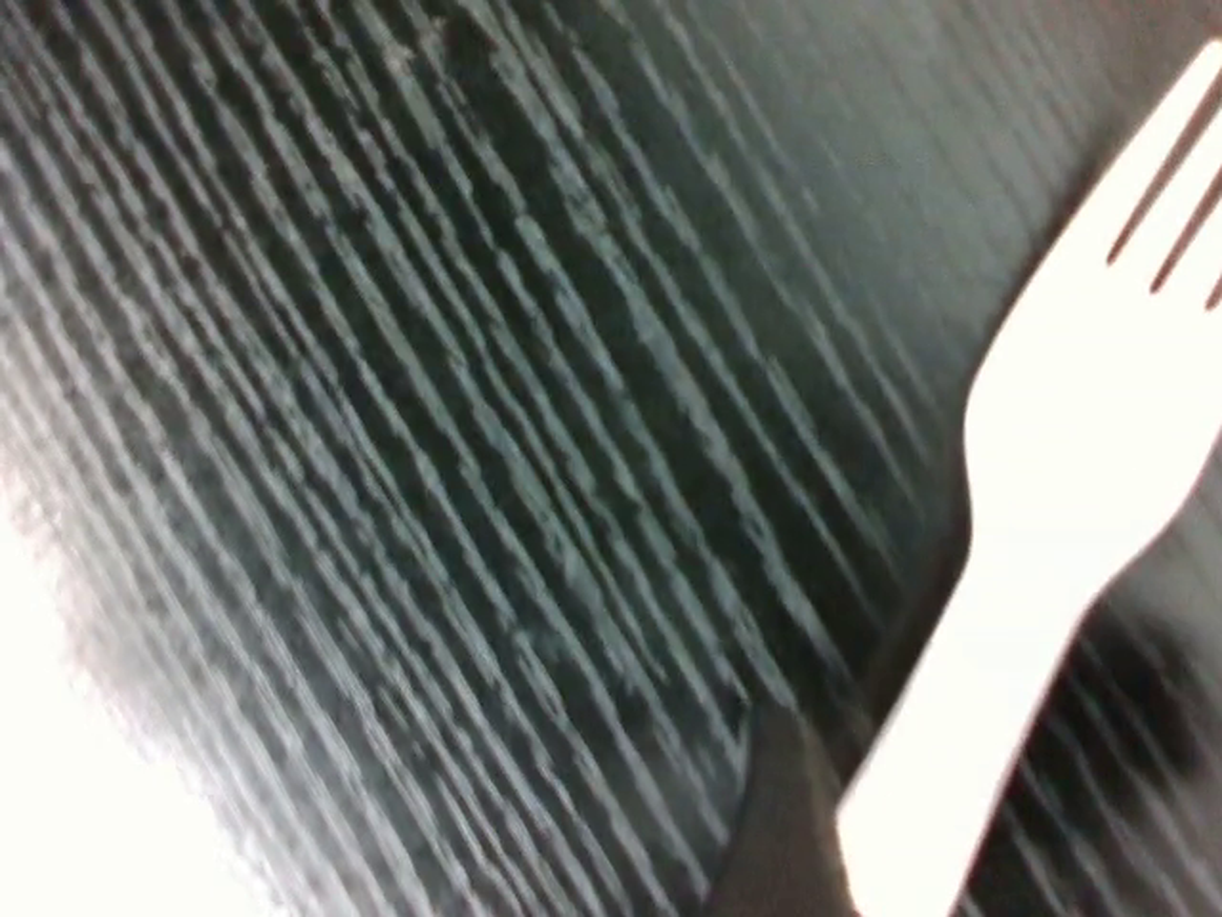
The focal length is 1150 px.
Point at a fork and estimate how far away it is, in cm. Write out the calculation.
Pixel: (1093, 421)
Opposite edges: (964, 434), (1151, 541)
Apparent size = √((1151 − 964)² + (541 − 434)²) = 215 px
Real size ≈ 2.5 cm
Depth = focal length × real size ÷ apparent size = 1150 × 2.5 ÷ 215 = 13.4 cm
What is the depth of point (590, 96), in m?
0.137
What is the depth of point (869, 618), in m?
0.139
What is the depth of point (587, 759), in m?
0.100
